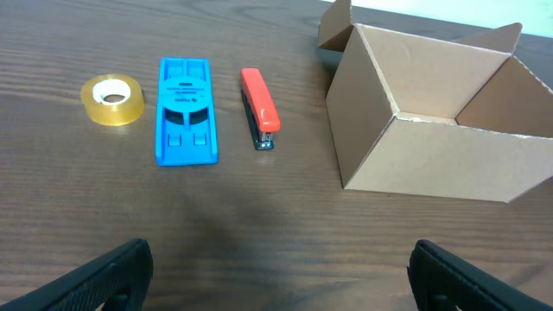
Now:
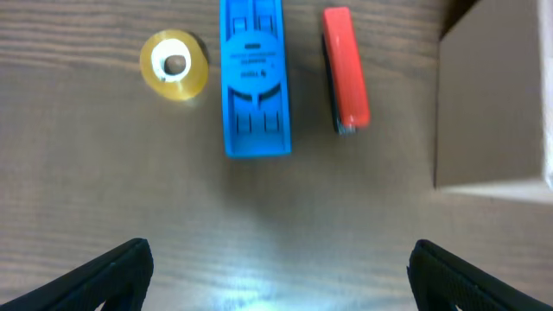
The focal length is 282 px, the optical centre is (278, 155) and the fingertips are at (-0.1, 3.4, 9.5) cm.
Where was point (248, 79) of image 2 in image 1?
[181, 102]
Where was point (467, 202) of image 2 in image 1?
[372, 197]
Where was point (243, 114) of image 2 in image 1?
[174, 134]
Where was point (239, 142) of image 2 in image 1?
[169, 153]
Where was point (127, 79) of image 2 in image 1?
[62, 109]
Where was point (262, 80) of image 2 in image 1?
[193, 104]
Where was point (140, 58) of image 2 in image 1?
[81, 90]
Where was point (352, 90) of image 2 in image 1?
[265, 107]
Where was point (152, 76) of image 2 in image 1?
[90, 100]
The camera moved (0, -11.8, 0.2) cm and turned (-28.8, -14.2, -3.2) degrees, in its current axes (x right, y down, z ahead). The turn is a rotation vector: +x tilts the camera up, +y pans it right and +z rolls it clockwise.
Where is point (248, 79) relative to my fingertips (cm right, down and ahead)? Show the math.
In image 1: (181, 102)
Lens distortion: small
Corrected for the turn = (181, 102) rotated by (28.8, 14.2, 3.2) degrees = (249, -73)
Parallax in y = -73 − 79 = -152 px
Pixels from centre = -73 − 155 = -228 px
Depth = (focal length × move down − pixels from centre × move ahead) / parallax = (282 × (-11.8) − (-228) × 0.2) / (-152) = (-3327.6 − (-45.6)) / (-152) = -3282 / (-152) = 21.6 cm
Right of the camera = (x − centre x) × depth / focal length = (248 − 278) × 21.6 / 282 = -2.3 cm
Down from the camera = (y − centre y) × depth / focal length = (79 − 155) × 21.6 / 282 = -5.8 cm
Offset = (right, down, depth) − fingertips = (-2.3, -5.8, 21.6) − (-0.1, 3.4, 9.5) = (-2.2, -9.2, 12.1) cm
Would closing now pinch that exact spot? no
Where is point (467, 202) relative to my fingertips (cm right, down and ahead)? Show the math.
In image 1: (372, 197)
Lens distortion: small
Corrected for the turn = (372, 197) rotated by (28.8, 14.2, 3.2) degrees = (469, 54)
Parallax in y = 54 − 202 = -148 px
Pixels from centre = 54 − 155 = -101 px
Depth = (focal length × move down − pixels from centre × move ahead) / parallax = (282 × (-11.8) − (-101) × 0.2) / (-148) = (-3327.6 − (-20.2)) / (-148) = -3307.4 / (-148) = 22.3 cm
Right of the camera ≈ 15.1 cm
Down from the camera ≈ 3.8 cm
Offset = (right, down, depth) − fingertips = (15.1, 3.8, 22.3) − (-0.1, 3.4, 9.5) = (15.2, 0.4, 12.8) cm
Would closing now pinch that exact spot? no
